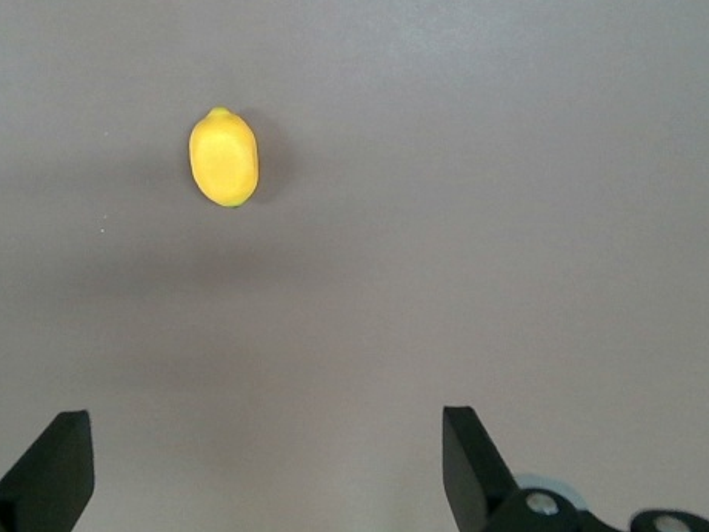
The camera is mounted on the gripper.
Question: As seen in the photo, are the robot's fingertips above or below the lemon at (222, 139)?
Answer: Below

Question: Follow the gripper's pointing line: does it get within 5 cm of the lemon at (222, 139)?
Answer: No

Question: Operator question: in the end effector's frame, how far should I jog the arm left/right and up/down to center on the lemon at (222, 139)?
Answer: 6.0 cm left, then 7.3 cm up

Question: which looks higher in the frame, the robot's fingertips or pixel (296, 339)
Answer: Pixel (296, 339)

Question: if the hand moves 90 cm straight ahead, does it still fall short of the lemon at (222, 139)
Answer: No

